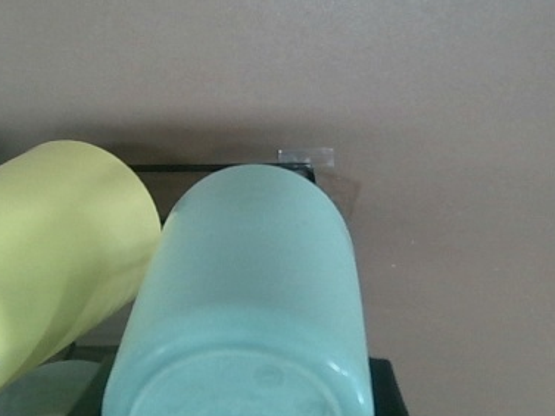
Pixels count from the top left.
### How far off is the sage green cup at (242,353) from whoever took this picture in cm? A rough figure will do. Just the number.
11

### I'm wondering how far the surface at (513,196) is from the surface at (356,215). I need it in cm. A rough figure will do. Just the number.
9

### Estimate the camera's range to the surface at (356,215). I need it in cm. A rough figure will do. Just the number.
32

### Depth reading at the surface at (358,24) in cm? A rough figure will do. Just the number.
30

